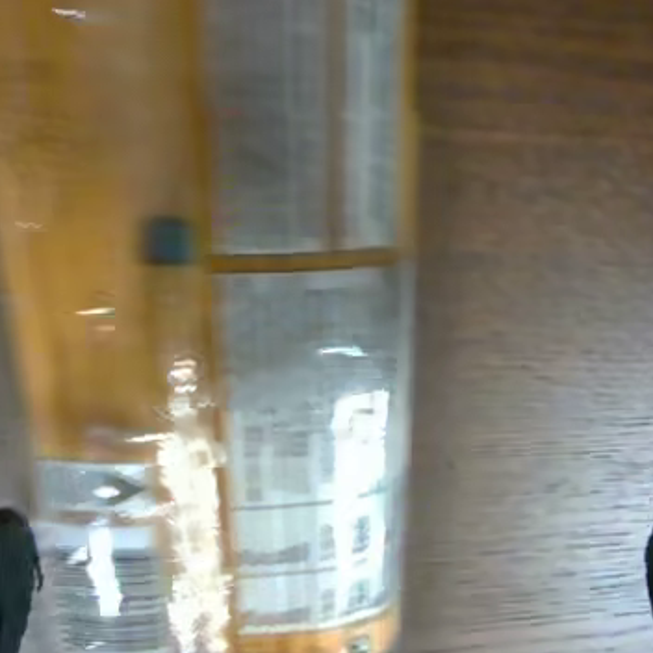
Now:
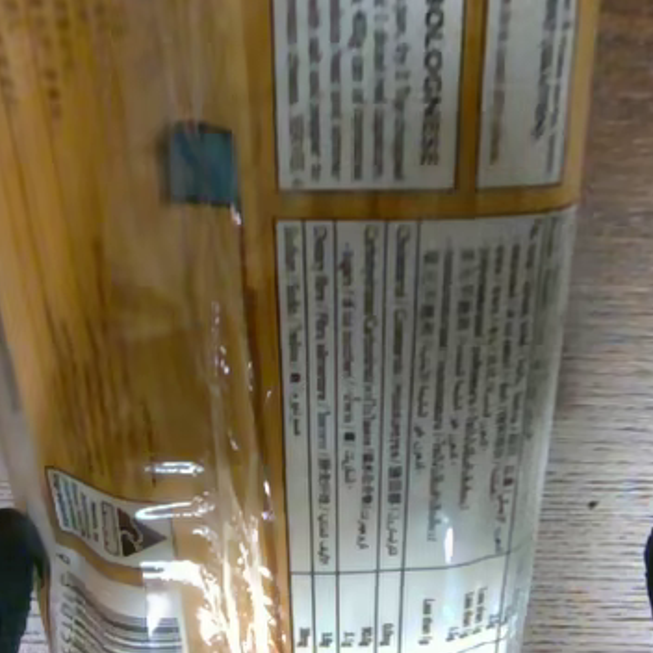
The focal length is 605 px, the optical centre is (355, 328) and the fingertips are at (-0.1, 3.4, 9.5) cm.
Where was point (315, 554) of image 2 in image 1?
[248, 494]
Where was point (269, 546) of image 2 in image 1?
[217, 489]
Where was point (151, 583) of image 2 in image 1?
[131, 524]
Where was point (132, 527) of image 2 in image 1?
[116, 484]
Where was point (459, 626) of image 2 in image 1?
[350, 546]
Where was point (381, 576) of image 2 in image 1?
[294, 508]
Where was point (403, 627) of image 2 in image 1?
[312, 547]
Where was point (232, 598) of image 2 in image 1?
[194, 532]
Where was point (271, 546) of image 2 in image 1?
[219, 489]
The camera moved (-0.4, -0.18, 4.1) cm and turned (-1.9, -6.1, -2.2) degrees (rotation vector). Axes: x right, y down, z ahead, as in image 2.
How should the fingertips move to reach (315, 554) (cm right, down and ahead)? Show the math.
In image 1: (248, 494)
Lens distortion: small
Without the rotation = (248, 494) rotated by (1.9, 6.1, 2.2) degrees = (308, 468)
Parallax in y = 468 - 554 = -86 px
Pixels from centre = 468 - 328 = 140 px
Depth = (focal length * move down - pixels from centre * move ahead) / parallax = (605 * (-0.18) - 140 * 4.1) / (-86) = (-108.9 - 574) / (-86) = -682.9 / (-86) = 7.9 cm
Right of the camera = (x - centre x) * depth / focal length = (315 - 355) * 7.9 / 605 = -0.5 cm
Down from the camera = (y - centre y) * depth / focal length = (554 - 328) * 7.9 / 605 = 3.0 cm
From the fingertips = (right, down, depth) - fingertips = (-0.5, 3.0, 7.9) - (-0.1, 3.4, 9.5) = (-0.4, -0.4, -1.6) cm
If I closed now, would that point be between the fingertips? maybe
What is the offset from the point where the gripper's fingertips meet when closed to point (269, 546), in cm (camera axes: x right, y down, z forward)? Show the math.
In image 1: (217, 489)
Lens distortion: small
Without the rotation = (217, 489) rotated by (1.9, 6.1, 2.2) degrees = (279, 461)
Parallax in y = 461 - 546 = -85 px
Pixels from centre = 461 - 328 = 133 px
Depth = (focal length * move down - pixels from centre * move ahead) / parallax = (605 * (-0.18) - 133 * 4.1) / (-85) = (-108.9 - 545.3) / (-85) = -654.2 / (-85) = 7.7 cm
Right of the camera = (x - centre x) * depth / focal length = (269 - 355) * 7.7 / 605 = -1.1 cm
Down from the camera = (y - centre y) * depth / focal length = (546 - 328) * 7.7 / 605 = 2.8 cm
From the fingertips = (right, down, depth) - fingertips = (-1.1, 2.8, 7.7) - (-0.1, 3.4, 9.5) = (-1.0, -0.6, -1.8) cm
If I closed now, would that point be between the fingertips? maybe
